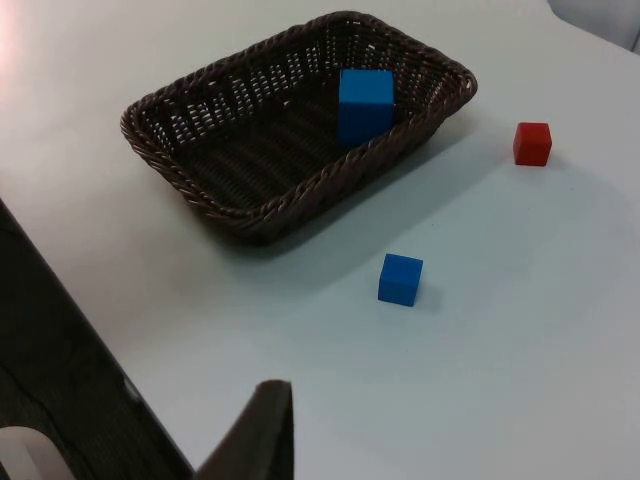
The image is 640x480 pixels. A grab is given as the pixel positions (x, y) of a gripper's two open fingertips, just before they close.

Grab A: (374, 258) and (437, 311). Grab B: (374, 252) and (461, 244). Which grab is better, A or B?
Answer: A

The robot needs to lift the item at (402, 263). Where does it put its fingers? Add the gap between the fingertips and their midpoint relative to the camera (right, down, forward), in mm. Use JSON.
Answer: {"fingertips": [[366, 280], [431, 293]], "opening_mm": 51, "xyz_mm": [63, 24, 480]}

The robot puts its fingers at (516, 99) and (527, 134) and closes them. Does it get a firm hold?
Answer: No

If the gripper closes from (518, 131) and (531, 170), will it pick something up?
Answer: Yes

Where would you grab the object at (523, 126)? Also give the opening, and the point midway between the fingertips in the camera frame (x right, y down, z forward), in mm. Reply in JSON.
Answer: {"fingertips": [[502, 148], [556, 152]], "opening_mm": 50, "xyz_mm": [203, -103, 592]}

